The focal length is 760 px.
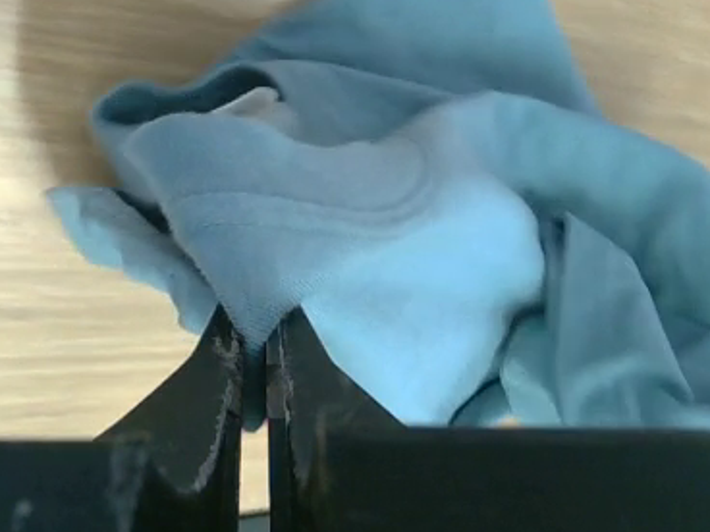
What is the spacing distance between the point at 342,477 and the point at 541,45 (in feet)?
1.293

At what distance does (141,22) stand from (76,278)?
0.411 ft

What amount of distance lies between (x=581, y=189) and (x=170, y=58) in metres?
0.202

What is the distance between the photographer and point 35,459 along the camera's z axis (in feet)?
0.108

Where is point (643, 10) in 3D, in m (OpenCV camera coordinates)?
(0.162, -0.145, 0.436)

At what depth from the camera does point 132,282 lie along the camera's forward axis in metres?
0.367

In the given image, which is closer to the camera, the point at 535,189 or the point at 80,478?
the point at 80,478

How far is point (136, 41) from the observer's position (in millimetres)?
310

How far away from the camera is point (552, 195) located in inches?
14.47

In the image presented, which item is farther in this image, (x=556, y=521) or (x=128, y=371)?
(x=128, y=371)

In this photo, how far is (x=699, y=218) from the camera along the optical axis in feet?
1.294

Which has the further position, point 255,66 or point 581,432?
point 255,66

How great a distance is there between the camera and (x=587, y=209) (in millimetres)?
381

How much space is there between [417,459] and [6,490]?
1.8 centimetres

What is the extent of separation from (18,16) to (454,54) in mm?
207

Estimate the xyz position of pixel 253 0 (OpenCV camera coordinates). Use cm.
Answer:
(-4.5, -11.7, 32.5)

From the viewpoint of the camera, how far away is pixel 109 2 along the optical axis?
0.296 metres

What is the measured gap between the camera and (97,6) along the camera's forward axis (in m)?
0.295

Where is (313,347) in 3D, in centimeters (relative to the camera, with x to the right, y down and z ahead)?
(-0.6, 1.2, 11.6)

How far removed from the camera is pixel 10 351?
1.162 ft

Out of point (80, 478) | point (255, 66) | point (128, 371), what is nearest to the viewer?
point (80, 478)

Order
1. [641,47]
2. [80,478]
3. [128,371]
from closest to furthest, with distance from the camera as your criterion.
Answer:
[80,478] < [128,371] < [641,47]
